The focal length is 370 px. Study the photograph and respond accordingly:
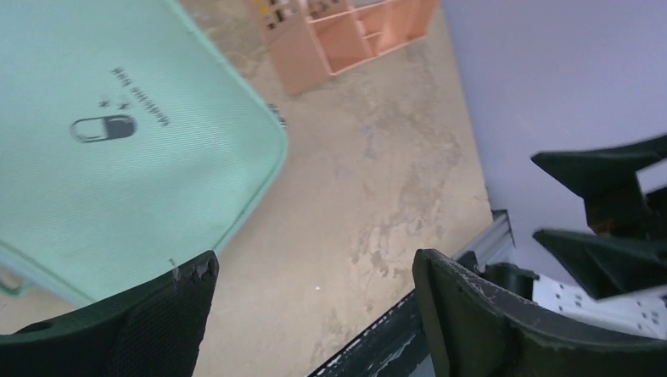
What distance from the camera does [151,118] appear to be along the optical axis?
0.284 meters

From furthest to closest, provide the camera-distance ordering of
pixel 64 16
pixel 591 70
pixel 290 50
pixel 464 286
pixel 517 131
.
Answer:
pixel 517 131 > pixel 591 70 > pixel 290 50 > pixel 64 16 > pixel 464 286

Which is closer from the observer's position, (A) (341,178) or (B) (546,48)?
(A) (341,178)

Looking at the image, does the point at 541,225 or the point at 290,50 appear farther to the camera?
the point at 541,225

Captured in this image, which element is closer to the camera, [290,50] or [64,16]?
[64,16]

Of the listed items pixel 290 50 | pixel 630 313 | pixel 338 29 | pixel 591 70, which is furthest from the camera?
pixel 591 70

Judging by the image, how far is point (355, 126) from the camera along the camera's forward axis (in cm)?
56.9

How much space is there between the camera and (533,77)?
740 millimetres

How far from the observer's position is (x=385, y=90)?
62.7 cm

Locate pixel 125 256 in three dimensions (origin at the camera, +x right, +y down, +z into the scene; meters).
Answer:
(-0.151, 0.049, 0.265)

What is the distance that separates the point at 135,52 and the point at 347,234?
1.149 ft

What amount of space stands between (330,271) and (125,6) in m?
0.373

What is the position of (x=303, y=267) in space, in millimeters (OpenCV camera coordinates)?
(-39, 103, 477)

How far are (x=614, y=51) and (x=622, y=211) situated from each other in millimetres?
481

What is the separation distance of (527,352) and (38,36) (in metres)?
0.319

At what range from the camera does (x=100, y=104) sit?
26.3 cm

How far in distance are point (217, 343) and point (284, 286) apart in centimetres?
10.1

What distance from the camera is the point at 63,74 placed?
25.0cm

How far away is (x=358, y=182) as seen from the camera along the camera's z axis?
560 mm

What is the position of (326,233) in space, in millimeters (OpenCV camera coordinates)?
(-10, 63, 508)

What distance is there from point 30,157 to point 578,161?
0.431 metres

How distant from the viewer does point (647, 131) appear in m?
0.635

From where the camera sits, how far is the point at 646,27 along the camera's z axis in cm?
59.7
